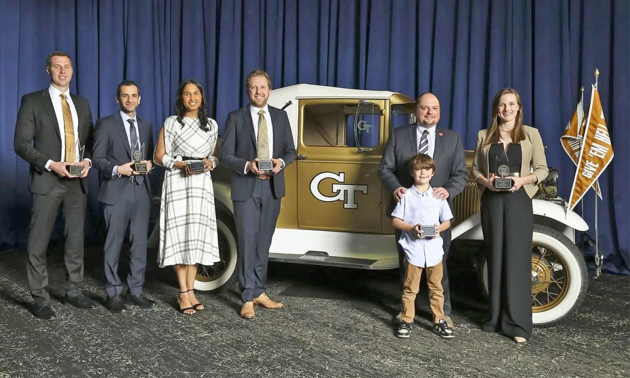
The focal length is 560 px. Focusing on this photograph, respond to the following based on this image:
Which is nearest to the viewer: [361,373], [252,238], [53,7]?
[361,373]

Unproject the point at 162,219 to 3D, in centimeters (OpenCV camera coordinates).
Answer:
(-104, 21, 383)

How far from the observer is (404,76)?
5.67 metres

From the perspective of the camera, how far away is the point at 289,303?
4.06 meters

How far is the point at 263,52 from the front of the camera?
6102 mm

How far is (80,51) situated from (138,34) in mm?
700

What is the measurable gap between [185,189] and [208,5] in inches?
127

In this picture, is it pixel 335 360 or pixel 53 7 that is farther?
pixel 53 7

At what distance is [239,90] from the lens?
617cm

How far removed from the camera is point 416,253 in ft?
11.1

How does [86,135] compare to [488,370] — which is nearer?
[488,370]

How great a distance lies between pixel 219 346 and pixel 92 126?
5.92 ft

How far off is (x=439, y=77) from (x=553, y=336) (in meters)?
2.94

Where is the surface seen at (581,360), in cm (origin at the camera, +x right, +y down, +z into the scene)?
(147, 94, 307)

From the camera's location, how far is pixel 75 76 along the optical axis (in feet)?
21.2

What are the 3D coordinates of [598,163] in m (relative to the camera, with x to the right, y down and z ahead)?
(1.85, -0.17, 3.65)

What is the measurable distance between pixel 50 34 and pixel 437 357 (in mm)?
5588

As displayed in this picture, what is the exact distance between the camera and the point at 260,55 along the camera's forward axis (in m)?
6.13

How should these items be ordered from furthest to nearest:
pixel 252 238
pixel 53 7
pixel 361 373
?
pixel 53 7 → pixel 252 238 → pixel 361 373

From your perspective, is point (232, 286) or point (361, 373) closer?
point (361, 373)

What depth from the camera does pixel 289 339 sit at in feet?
11.0

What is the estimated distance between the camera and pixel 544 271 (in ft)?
12.1

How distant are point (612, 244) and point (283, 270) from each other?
3066 millimetres
